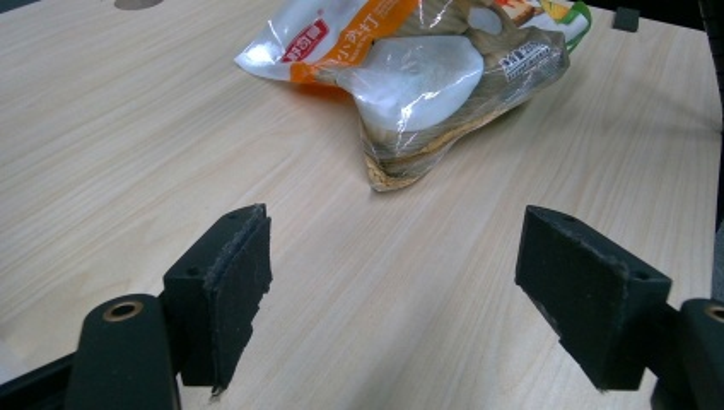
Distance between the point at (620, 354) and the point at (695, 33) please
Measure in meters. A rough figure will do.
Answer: approx 0.41 m
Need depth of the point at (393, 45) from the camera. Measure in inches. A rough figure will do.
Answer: About 10 in from the camera.
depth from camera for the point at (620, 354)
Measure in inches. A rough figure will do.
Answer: I'd estimate 3 in.
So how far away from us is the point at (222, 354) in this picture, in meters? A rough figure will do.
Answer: Estimated at 0.07 m.
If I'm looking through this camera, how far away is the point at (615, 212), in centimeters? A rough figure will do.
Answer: About 21 cm from the camera.
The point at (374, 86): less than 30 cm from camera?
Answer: Yes
